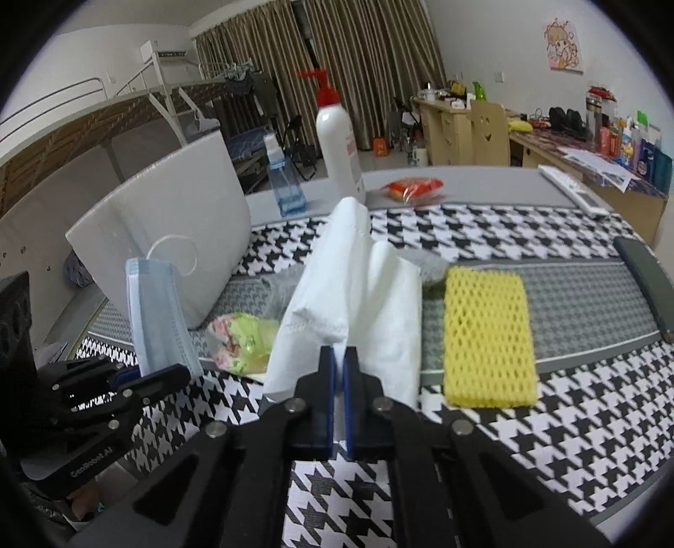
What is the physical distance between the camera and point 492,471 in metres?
0.05

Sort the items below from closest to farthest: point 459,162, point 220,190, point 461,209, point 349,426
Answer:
point 349,426, point 220,190, point 461,209, point 459,162

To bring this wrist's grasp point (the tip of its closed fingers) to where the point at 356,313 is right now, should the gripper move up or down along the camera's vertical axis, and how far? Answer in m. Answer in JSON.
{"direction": "up", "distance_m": 0.024}

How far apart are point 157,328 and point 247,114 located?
13.427ft

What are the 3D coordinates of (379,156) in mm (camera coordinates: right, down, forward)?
(536, -1675, 2982)

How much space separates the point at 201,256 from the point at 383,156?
3.23 meters

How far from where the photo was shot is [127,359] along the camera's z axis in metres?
0.23

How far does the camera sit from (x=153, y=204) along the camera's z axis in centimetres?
17.3

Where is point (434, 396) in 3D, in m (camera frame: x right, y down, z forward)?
(0.061, 0.069, 0.145)

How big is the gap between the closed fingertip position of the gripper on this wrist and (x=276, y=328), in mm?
61

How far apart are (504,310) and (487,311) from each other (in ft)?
0.05

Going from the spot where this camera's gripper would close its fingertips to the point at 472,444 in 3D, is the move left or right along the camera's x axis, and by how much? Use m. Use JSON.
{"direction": "right", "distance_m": 0.038}

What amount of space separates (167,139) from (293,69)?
192.8cm

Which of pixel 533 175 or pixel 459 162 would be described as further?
pixel 459 162

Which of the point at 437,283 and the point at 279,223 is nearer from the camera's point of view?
the point at 437,283

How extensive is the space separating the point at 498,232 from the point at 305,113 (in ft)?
12.27

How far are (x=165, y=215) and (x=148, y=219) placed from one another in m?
0.02

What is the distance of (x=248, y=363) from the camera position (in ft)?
0.55

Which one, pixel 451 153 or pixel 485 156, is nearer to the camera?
pixel 485 156

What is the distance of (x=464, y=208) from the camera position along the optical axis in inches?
11.66

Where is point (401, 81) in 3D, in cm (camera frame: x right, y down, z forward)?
(86.5, -276.2, 258.9)

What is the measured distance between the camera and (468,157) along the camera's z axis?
1411mm

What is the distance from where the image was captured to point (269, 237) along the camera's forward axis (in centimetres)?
34.7

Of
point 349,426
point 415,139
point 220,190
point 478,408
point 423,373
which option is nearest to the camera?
point 349,426

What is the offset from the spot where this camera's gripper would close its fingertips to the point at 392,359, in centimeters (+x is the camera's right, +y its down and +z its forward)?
(2.8, 0.2, 0.2)

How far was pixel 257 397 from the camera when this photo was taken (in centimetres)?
17.1

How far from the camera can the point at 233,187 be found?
0.949 feet
